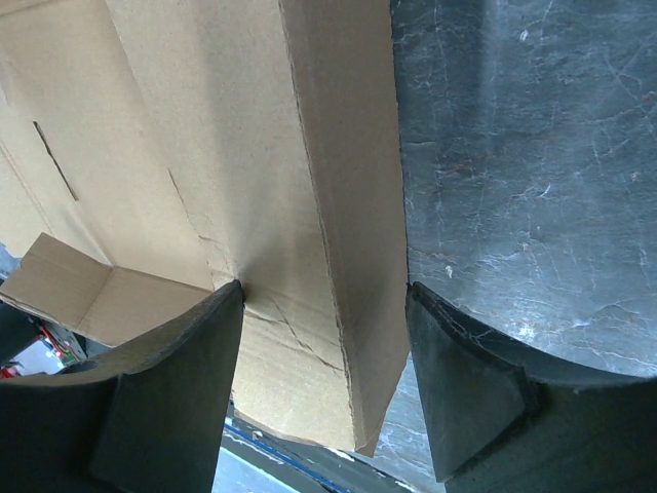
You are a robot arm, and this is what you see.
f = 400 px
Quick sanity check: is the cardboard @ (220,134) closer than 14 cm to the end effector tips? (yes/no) yes
